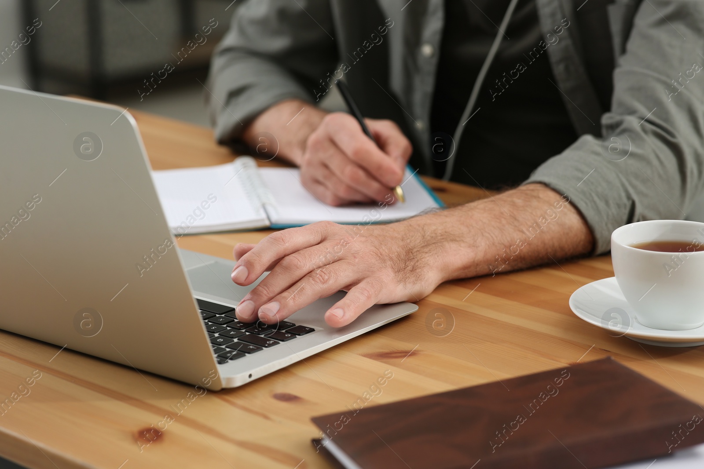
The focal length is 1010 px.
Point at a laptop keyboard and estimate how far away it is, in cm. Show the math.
Location: (242, 333)
Edge pixels: (206, 328), (314, 330)
Span in the image = sqrt((314 - 206)^2 + (330 - 328)^2) = 108 px
Real span: about 8.4 cm
Depth = focal length * real span / span in the image = 1010 * 8.4 / 108 = 78.6 cm
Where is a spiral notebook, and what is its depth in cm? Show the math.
Location: (266, 200)
Edge pixels: (158, 194), (441, 205)
Span in the image = sqrt((441 - 158)^2 + (205 - 194)^2) = 283 px
Real span: about 30.1 cm
Depth = focal length * real span / span in the image = 1010 * 30.1 / 283 = 107.4 cm
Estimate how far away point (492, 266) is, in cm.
92.2
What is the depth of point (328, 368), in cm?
76.4
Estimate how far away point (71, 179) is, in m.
0.69
